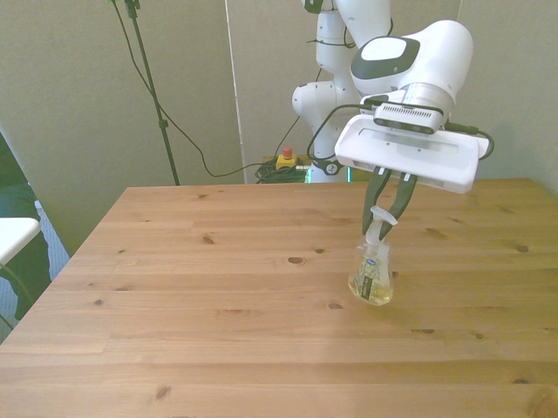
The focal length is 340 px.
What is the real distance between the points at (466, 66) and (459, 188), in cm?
18.7
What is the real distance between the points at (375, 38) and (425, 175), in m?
0.24
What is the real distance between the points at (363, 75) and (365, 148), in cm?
12.5
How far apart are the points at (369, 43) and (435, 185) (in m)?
0.25
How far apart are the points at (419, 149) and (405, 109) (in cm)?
6.0
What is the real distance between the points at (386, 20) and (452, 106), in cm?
28.6
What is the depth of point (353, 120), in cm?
53.0
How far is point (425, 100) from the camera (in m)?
0.47
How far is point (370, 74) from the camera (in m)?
0.53
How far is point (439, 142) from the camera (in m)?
0.47
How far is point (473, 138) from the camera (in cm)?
45.7
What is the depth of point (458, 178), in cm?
44.7
